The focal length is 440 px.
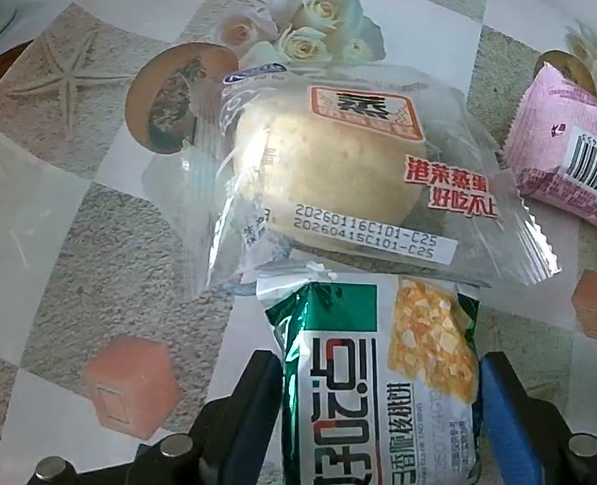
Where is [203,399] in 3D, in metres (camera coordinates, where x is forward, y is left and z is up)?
(0.124, 0.029, -0.046)

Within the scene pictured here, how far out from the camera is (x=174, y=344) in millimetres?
129

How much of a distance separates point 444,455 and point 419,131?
0.09 m

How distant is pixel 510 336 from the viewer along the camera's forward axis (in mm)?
141

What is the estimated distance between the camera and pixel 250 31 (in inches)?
6.71

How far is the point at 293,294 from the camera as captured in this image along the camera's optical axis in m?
0.11

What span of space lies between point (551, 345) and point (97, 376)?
157 millimetres

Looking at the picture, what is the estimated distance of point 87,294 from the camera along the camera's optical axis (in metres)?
0.13

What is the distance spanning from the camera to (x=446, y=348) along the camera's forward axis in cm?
10.7

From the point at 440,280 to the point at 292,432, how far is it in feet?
0.18

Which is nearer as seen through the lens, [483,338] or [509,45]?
[483,338]

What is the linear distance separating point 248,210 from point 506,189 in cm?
7.7

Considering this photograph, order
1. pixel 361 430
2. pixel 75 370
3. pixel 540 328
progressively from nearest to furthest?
pixel 361 430 → pixel 75 370 → pixel 540 328

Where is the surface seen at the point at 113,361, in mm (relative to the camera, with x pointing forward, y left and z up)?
(125, 58, -35)

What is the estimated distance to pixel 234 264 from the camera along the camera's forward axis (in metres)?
0.12

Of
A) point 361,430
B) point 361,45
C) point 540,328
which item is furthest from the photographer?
point 361,45

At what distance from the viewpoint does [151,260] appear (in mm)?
137

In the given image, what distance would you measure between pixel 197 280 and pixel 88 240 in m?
0.04

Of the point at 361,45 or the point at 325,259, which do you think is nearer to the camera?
the point at 325,259

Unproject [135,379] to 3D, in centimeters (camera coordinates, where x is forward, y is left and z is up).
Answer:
(12.4, 5.1, -4.0)

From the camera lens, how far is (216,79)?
16.2cm
